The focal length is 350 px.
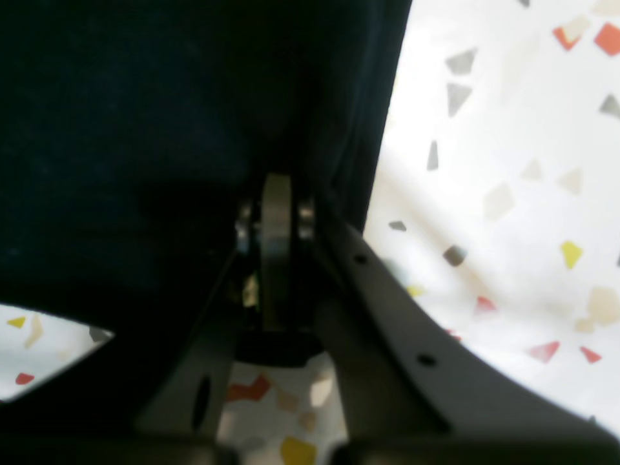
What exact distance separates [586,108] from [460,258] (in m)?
0.053

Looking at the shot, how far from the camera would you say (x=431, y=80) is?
0.355ft

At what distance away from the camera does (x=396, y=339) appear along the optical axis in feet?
0.203

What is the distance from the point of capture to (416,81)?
0.109 m

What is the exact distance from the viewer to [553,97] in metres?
0.104

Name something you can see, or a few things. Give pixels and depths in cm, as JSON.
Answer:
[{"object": "table", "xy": [516, 194], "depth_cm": 10.9}, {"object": "t-shirt", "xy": [64, 130], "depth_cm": 12.0}]

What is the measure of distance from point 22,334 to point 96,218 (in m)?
0.071

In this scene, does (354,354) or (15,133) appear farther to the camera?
(15,133)

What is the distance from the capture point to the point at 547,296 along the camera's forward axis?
11.1 centimetres

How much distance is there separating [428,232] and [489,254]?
1.9 centimetres

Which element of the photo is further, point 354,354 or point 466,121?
point 466,121

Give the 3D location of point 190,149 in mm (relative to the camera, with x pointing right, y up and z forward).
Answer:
(-40, 27, 115)

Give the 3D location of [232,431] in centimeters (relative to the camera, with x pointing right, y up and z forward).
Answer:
(-3.0, -7.6, 13.3)

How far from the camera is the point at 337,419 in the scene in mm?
127

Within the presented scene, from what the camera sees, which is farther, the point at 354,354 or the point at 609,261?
the point at 609,261

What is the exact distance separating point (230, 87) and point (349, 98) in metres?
0.037

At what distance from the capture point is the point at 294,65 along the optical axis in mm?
104

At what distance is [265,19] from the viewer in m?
0.104
